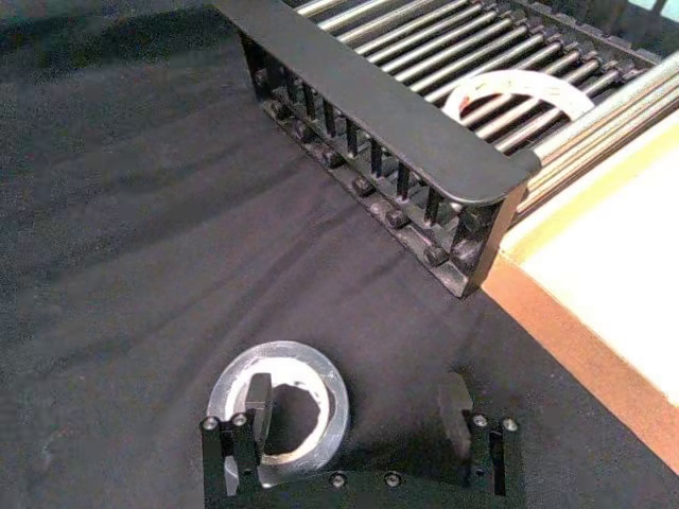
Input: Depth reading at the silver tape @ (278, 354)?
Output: 0.187 m.
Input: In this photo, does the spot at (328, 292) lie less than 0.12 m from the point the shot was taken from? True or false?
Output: False.
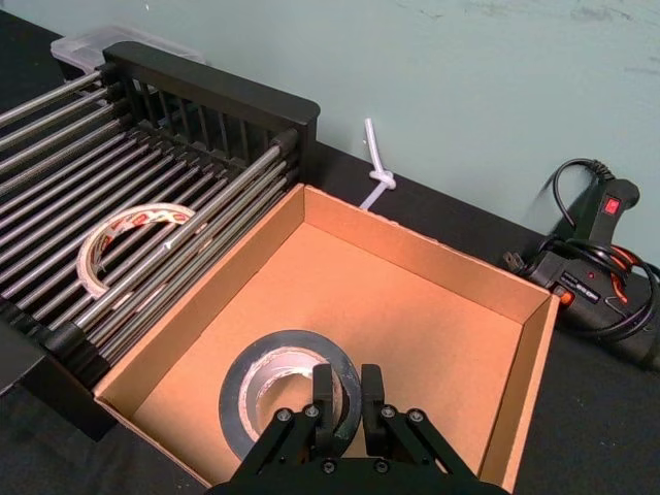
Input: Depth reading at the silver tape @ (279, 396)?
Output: 0.247 m.
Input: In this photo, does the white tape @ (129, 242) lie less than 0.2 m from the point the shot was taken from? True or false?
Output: False.
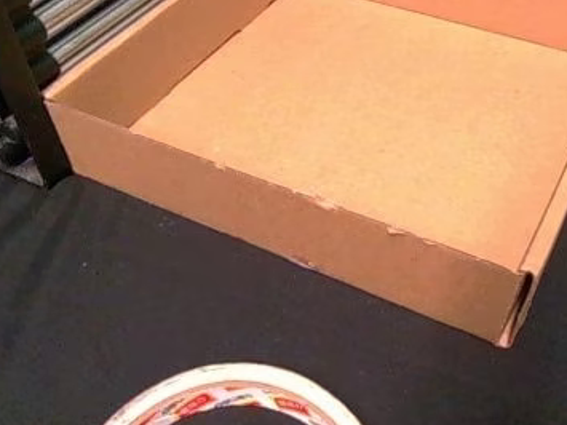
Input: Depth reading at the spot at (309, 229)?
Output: 0.222 m.
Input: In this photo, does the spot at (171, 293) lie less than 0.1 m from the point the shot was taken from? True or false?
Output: False.
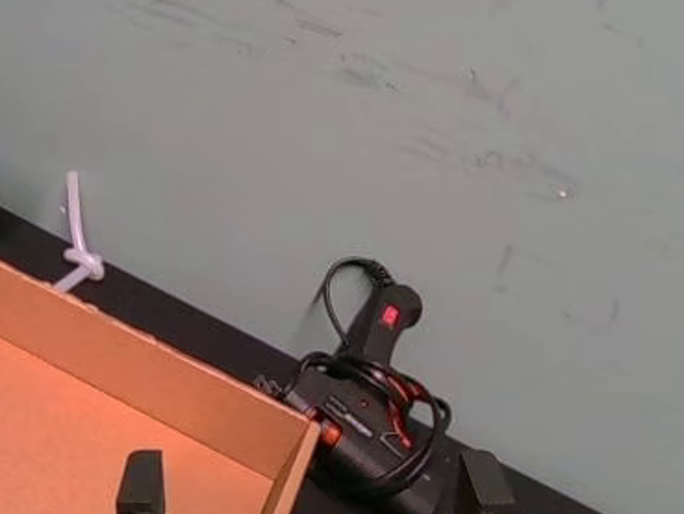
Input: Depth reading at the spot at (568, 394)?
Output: 0.409 m.
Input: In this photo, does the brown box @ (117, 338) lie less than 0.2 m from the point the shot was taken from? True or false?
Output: False.
